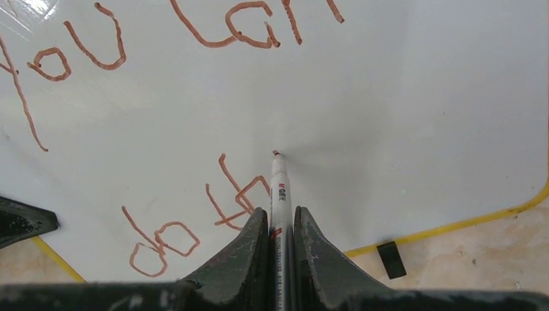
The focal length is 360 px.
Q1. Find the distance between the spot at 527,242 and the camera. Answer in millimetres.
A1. 240 mm

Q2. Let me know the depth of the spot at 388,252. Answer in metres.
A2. 0.245 m

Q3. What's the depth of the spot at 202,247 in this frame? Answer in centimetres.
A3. 26.0 cm

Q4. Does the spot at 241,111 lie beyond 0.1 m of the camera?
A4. yes

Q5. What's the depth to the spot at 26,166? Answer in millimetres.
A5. 228 mm

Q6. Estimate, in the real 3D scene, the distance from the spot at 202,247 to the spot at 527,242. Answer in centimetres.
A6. 23.2 cm

